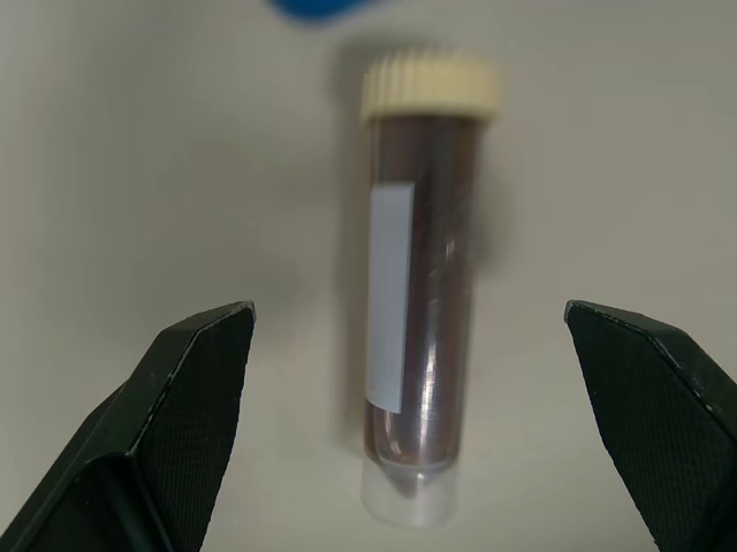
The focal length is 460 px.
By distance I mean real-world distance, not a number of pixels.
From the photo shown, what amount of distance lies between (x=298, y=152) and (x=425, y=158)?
0.04 m

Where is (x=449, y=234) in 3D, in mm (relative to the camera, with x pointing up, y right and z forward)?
(11, 20, 113)

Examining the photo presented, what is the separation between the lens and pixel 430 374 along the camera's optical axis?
0.396 feet

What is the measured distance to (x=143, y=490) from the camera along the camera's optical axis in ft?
0.19

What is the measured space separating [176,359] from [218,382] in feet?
0.04

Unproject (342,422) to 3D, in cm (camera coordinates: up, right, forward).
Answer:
(-4.5, -0.8, 14.2)

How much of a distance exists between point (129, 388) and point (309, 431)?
8.6cm

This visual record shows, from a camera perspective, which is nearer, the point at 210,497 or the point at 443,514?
the point at 210,497

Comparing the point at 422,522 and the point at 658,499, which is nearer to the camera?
the point at 658,499

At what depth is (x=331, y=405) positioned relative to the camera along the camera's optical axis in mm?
142

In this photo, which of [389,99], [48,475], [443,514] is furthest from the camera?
[443,514]

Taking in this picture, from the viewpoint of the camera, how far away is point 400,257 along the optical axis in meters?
0.12

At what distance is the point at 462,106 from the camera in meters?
0.11

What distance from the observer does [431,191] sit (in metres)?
0.11

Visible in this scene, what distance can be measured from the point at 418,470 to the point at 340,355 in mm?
40

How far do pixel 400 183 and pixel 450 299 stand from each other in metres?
0.03

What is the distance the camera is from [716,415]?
0.198 ft

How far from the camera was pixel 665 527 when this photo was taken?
6.8 centimetres

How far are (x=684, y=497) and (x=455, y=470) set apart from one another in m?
0.08

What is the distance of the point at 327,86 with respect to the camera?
4.87 inches

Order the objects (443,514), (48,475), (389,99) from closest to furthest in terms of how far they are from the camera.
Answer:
(48,475) < (389,99) < (443,514)

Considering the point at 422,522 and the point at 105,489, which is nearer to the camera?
the point at 105,489

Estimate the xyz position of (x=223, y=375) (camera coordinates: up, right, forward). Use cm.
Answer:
(-1.8, -2.6, 8.3)
